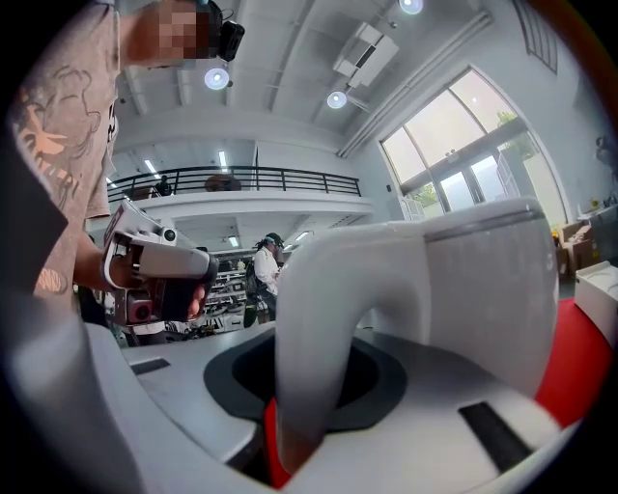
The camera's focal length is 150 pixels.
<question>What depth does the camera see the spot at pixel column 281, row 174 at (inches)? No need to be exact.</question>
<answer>124</answer>
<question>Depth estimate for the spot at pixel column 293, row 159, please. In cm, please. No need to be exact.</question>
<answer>347</answer>
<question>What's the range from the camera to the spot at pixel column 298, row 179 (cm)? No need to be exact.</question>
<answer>344</answer>
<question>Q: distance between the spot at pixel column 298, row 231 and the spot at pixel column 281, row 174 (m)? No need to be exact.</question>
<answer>1.85</answer>
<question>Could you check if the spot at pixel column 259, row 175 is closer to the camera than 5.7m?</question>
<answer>Yes.</answer>
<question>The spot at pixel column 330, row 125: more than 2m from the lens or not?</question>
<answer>Yes.</answer>
